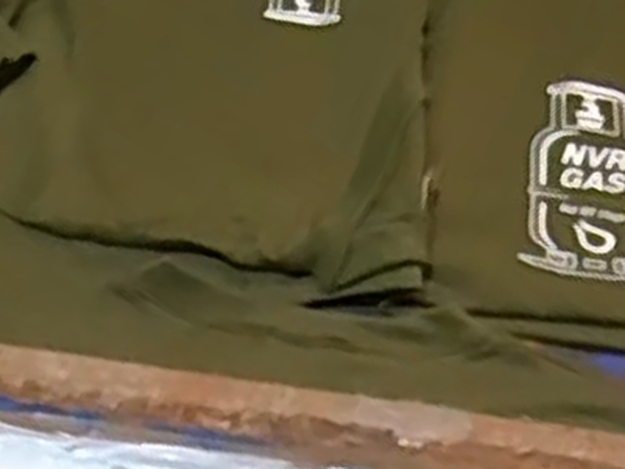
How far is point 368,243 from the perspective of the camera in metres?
0.552

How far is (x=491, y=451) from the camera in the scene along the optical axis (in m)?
0.463

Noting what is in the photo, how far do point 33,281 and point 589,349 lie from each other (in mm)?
275

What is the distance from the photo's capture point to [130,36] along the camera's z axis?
2.128ft

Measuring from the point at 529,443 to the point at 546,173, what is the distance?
0.614 feet

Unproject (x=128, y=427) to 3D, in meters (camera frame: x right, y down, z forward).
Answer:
(-0.078, 0.081, 0.481)

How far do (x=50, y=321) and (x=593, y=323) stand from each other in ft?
0.870

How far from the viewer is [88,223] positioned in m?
0.583

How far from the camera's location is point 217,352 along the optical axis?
54.2 cm

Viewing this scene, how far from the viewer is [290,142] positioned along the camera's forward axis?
60.5 cm

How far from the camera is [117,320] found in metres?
0.551

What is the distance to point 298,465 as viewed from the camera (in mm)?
480

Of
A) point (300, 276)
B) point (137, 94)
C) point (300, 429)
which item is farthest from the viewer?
point (137, 94)

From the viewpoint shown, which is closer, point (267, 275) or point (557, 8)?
point (267, 275)

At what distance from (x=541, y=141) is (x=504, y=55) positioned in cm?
5.7

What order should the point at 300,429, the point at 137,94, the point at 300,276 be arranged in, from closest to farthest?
the point at 300,429
the point at 300,276
the point at 137,94

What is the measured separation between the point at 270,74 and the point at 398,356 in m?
0.188

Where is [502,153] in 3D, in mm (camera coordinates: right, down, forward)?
(100, -43, 609)

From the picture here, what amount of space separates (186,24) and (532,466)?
333mm

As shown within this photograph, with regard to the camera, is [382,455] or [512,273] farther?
[512,273]

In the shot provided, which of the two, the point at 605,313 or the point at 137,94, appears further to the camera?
the point at 137,94

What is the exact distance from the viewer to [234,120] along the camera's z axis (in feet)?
2.031

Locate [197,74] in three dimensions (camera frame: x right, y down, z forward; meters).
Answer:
(-0.065, -0.091, 0.637)
